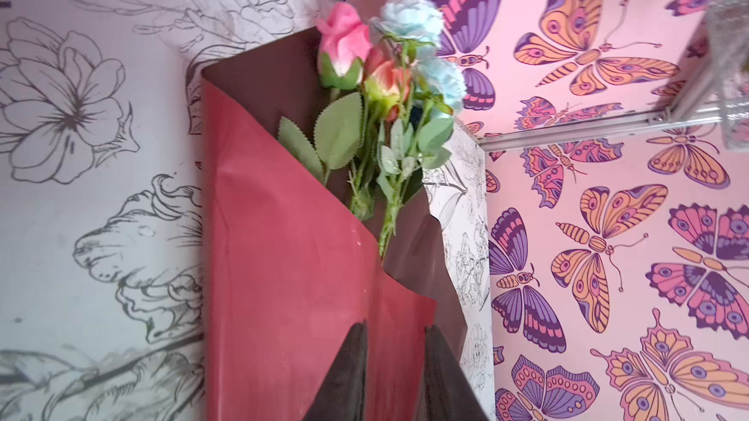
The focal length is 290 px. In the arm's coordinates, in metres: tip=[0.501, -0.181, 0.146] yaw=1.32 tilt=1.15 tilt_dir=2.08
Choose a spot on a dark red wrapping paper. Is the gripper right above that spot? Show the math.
Dark red wrapping paper: pixel (298, 280)
Where the gripper would land: (184, 303)
Offset right in the image: about 0.068 m
Offset up in the image: about 0.006 m
Image right, in the arm's axes = (cos(yaw), sin(yaw)) = (cos(1.32), sin(1.32)) = (0.248, 0.969)
Image up, in the arm's axes = (-sin(yaw), cos(yaw)) = (-0.969, 0.248)
Move = offset right * image right + offset up * image up = 0.068 * (0.248, 0.969) + 0.006 * (-0.969, 0.248) = (0.011, 0.067) m
Target = tip + move = (0.501, -0.181) + (0.011, 0.067) = (0.512, -0.114) m
Distance to move = sqrt(0.011^2 + 0.067^2) = 0.068 m
Lined up (within 0.02 m)? 0.068 >= 0.02, so no
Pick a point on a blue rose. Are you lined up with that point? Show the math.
Blue rose: pixel (409, 19)
Where the gripper would land: (184, 303)
Offset right in the image: about 0.116 m
Offset up in the image: about 0.216 m
Image right, in the arm's axes = (cos(yaw), sin(yaw)) = (cos(1.32), sin(1.32)) = (0.248, 0.969)
Image up, in the arm's axes = (-sin(yaw), cos(yaw)) = (-0.969, 0.248)
Move = offset right * image right + offset up * image up = 0.116 * (0.248, 0.969) + 0.216 * (-0.969, 0.248) = (-0.181, 0.166) m
Target = tip + move = (0.501, -0.181) + (-0.181, 0.166) = (0.320, -0.015) m
Distance to move = sqrt((-0.181)^2 + 0.166^2) = 0.246 m
Lined up (within 0.02 m)? 0.246 >= 0.02, so no
